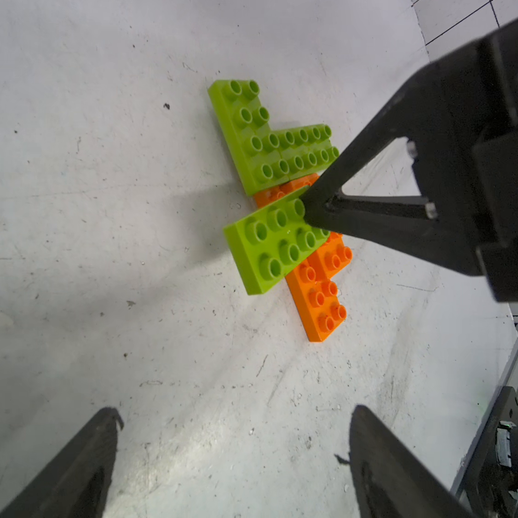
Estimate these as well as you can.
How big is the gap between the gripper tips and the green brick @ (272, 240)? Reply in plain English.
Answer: Straight-line range from the fingertips to the green brick @ (272, 240): 0.073 m.
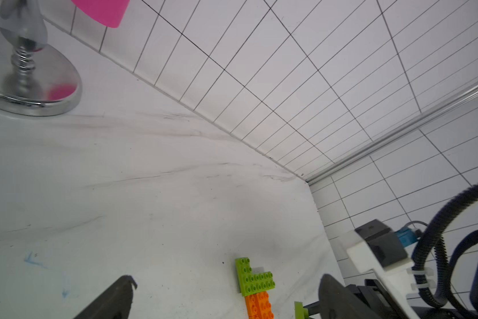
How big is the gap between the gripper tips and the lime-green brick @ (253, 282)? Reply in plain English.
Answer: Straight-line range from the fingertips to the lime-green brick @ (253, 282): 0.335 m.
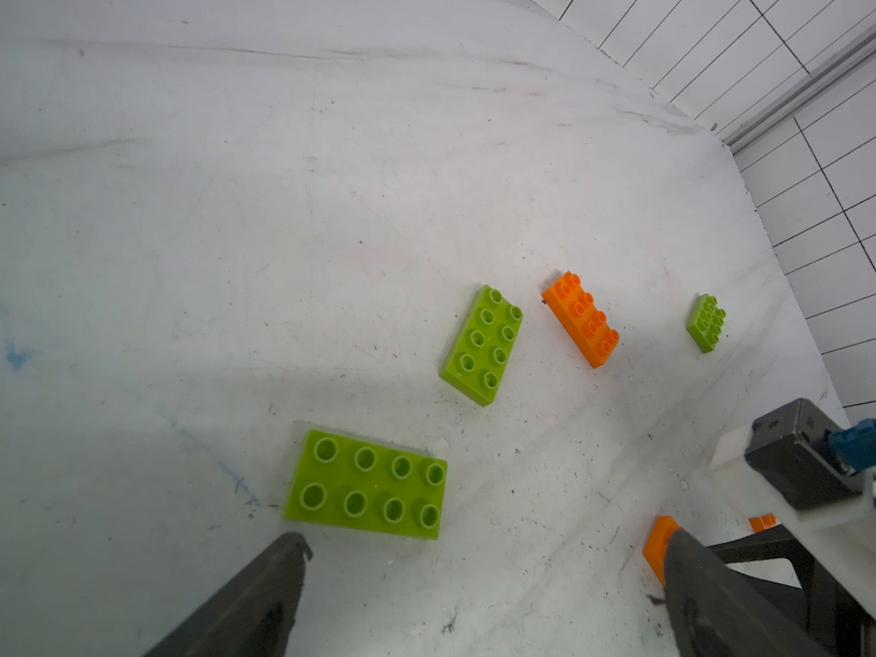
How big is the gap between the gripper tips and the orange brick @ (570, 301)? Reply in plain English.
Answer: Straight-line range from the fingertips to the orange brick @ (570, 301): 0.200 m.
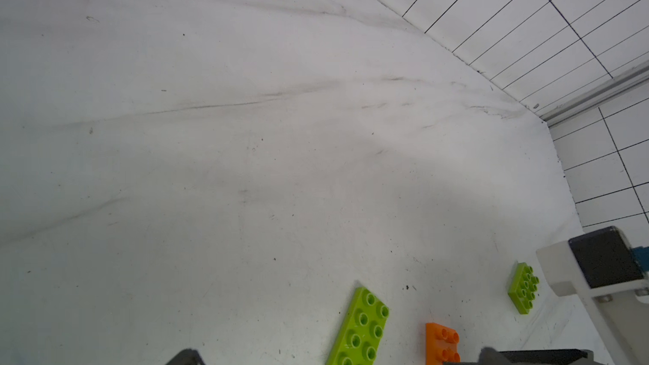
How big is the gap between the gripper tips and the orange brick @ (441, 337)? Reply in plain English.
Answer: Straight-line range from the fingertips to the orange brick @ (441, 337): 0.211 m.
